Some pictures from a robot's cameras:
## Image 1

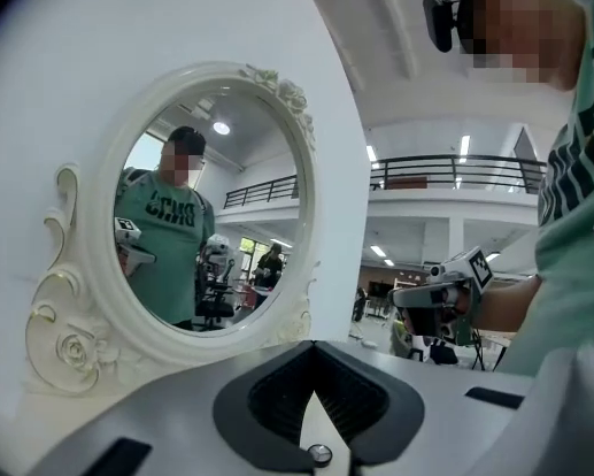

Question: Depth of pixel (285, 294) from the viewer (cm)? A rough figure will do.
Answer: 47

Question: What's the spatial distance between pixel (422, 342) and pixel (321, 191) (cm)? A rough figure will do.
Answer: 158

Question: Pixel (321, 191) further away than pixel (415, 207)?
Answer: No

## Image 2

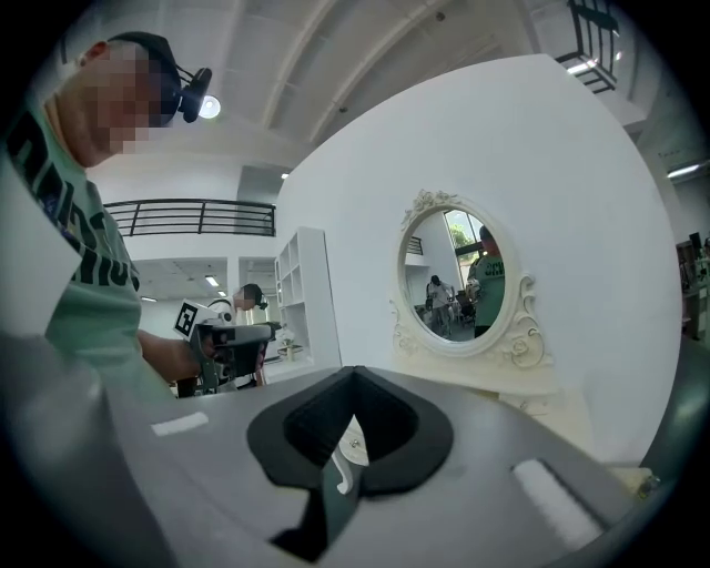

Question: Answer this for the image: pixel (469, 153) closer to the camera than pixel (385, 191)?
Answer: Yes

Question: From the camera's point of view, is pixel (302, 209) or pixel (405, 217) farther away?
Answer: pixel (302, 209)

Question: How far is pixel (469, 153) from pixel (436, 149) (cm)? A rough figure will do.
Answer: 17

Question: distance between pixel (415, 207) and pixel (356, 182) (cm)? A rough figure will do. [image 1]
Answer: 228

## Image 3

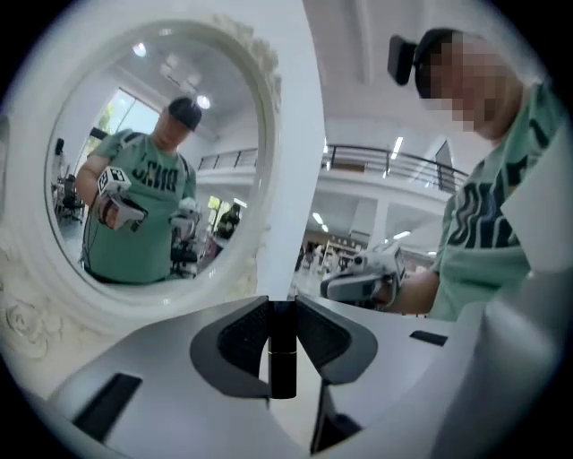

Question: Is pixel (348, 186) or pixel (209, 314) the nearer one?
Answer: pixel (209, 314)

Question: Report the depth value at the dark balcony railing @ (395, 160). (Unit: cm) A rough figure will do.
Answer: 274

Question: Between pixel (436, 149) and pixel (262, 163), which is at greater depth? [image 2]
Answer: pixel (262, 163)

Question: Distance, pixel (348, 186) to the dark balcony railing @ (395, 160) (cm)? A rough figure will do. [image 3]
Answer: 175

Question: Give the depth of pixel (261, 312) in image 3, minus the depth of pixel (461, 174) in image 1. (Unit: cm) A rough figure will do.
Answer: -236

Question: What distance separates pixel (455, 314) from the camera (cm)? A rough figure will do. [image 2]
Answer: 64

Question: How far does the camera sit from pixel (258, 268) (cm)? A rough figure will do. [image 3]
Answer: 45

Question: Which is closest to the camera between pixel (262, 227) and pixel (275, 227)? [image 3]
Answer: pixel (262, 227)

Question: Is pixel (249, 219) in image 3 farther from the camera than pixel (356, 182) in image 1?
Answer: No

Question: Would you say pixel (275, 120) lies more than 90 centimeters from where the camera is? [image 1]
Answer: No

